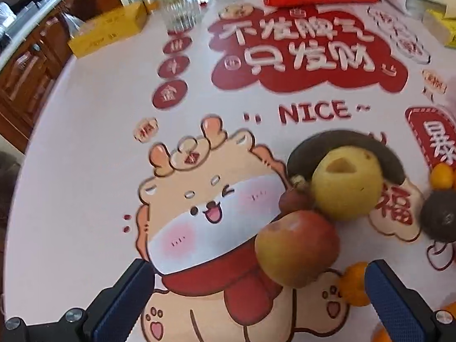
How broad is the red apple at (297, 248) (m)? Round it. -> 0.07 metres
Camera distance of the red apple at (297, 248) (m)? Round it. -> 0.18 metres
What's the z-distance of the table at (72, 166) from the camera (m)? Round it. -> 0.30 metres
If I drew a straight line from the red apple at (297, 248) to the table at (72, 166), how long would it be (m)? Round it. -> 0.33 metres
